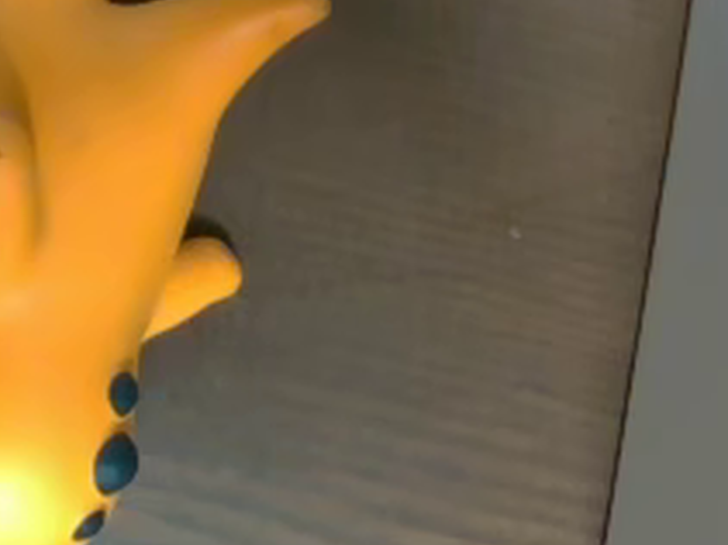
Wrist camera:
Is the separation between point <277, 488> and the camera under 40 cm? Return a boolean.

true

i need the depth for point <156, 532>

29 cm

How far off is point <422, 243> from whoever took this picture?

31 cm

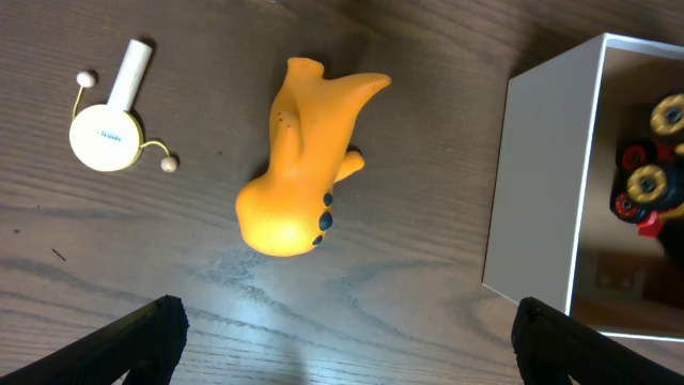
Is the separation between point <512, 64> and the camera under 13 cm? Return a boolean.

false

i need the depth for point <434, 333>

31 cm

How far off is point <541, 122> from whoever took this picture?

25 cm

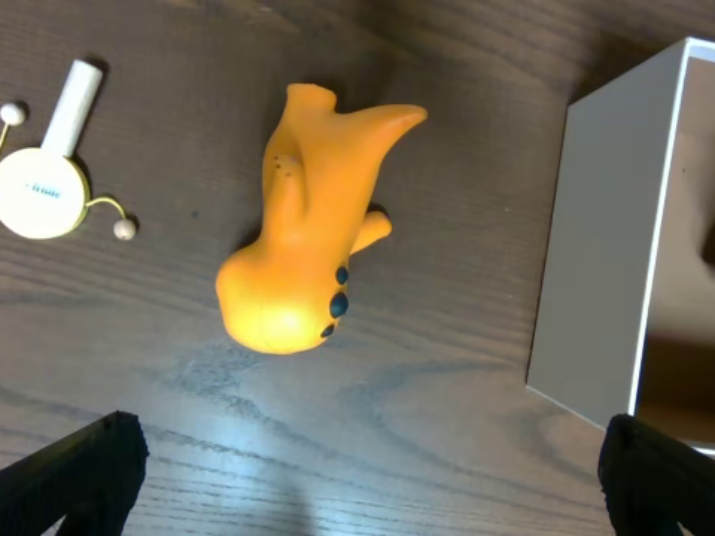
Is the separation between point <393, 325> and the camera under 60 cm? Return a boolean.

true

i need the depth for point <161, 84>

29 cm

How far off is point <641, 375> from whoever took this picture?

32 cm

